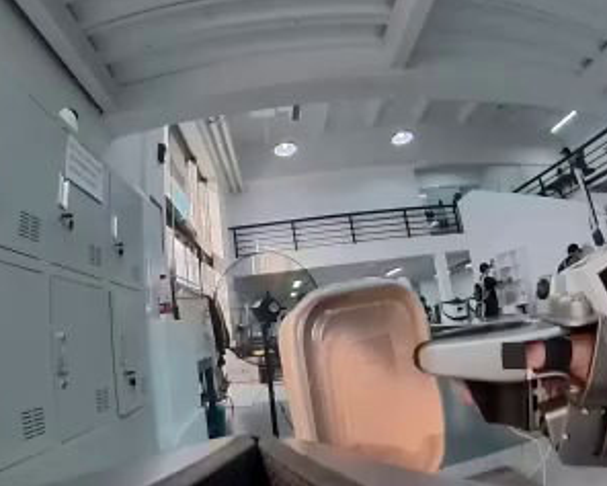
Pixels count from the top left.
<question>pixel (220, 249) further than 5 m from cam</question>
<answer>Yes</answer>
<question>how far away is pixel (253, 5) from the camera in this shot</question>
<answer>It's about 1.60 m away.</answer>
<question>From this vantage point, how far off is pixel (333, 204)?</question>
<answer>Around 7.00 m.</answer>
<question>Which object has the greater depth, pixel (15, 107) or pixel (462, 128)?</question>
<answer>Pixel (462, 128) is more distant.</answer>
